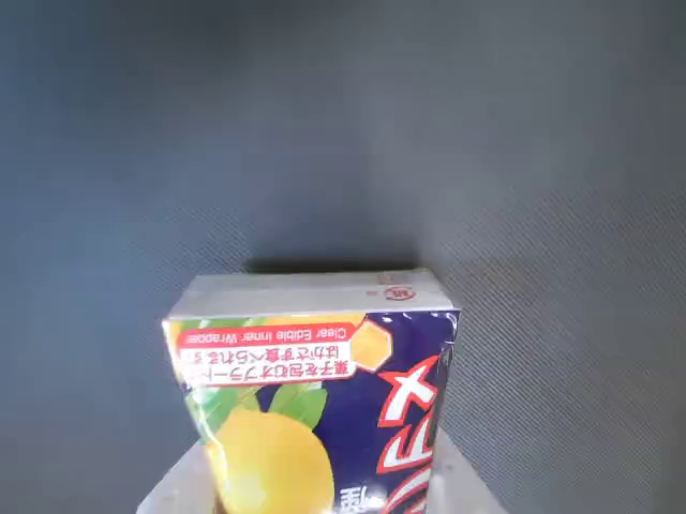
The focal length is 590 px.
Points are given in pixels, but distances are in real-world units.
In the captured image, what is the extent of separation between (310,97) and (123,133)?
1.64 inches

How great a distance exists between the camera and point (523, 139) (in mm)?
122

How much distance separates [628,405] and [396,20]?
0.115 metres

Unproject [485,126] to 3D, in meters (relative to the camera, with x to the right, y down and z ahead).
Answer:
(0.021, -0.027, 0.121)

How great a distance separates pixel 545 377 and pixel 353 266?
57 mm

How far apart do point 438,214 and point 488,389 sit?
0.152 feet

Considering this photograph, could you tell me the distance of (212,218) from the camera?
12.1 centimetres

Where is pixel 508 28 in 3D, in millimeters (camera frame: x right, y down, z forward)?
(26, -48, 114)

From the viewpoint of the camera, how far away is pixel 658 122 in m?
0.121

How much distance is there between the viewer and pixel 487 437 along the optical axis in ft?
0.474

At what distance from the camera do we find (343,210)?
12.3 centimetres

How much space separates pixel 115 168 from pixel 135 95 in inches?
0.66

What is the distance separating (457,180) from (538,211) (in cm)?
2.0

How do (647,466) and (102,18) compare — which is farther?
(647,466)

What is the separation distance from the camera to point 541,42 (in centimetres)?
11.5

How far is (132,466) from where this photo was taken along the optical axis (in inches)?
5.53

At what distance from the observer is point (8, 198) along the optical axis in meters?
0.115

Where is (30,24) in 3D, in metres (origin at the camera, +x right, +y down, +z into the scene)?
(-0.084, -0.054, 0.102)

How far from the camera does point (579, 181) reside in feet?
0.410
